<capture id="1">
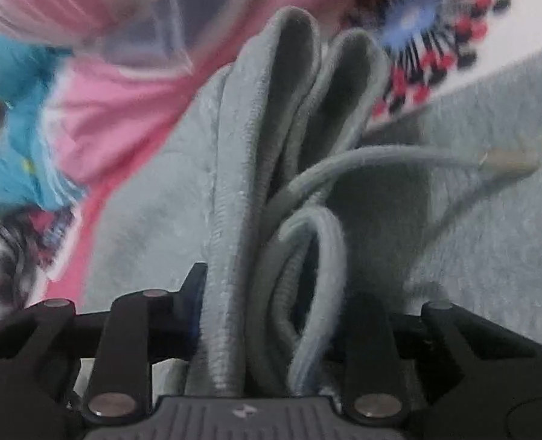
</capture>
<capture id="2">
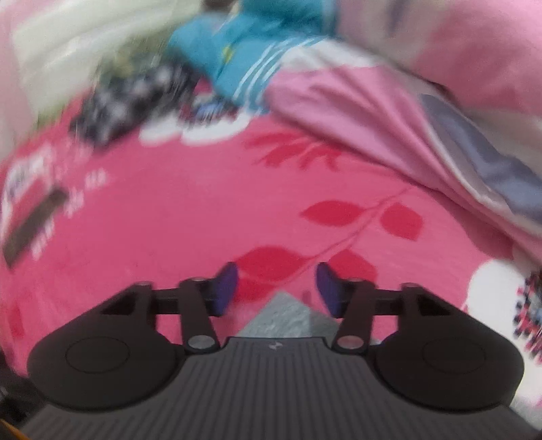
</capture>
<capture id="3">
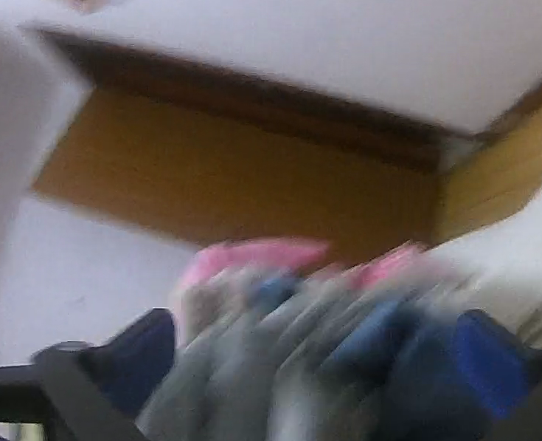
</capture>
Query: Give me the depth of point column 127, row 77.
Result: About 100.1 inches.
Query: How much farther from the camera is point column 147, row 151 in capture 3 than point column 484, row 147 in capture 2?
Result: 97.1 inches.
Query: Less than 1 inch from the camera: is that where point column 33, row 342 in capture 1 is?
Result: No.
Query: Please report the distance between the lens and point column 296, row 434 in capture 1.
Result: About 2.2 inches.
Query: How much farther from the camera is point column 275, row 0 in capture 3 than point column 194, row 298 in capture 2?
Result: 53.9 inches.
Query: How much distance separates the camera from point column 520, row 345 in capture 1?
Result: About 2.8 inches.
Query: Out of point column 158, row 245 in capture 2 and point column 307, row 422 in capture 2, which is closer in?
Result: Point column 307, row 422 in capture 2.
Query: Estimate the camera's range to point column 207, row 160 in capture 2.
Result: About 10.2 inches.
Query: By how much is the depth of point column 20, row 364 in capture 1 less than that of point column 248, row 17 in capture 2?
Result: 13.6 inches.
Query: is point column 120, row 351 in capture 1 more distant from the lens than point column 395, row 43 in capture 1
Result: No.
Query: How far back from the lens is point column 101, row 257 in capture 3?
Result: About 112.3 inches.
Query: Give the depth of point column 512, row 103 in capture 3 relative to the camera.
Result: About 63.8 inches.
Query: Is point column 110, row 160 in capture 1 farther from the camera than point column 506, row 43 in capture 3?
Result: No.
